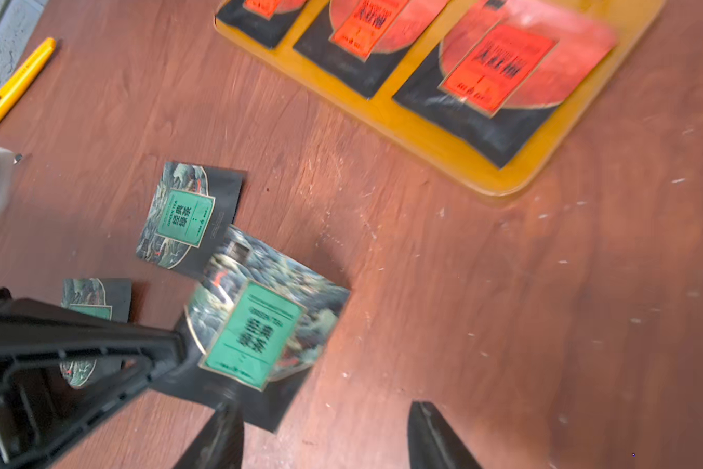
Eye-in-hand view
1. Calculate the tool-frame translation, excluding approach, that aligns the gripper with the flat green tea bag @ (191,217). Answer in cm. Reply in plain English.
The alignment correction needed for the flat green tea bag @ (191,217) in the end effector's frame is 10.6 centimeters to the left and 2.7 centimeters down.
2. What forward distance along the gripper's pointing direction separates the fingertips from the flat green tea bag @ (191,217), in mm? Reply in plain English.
The axial distance from the jaws to the flat green tea bag @ (191,217) is 181 millimeters.
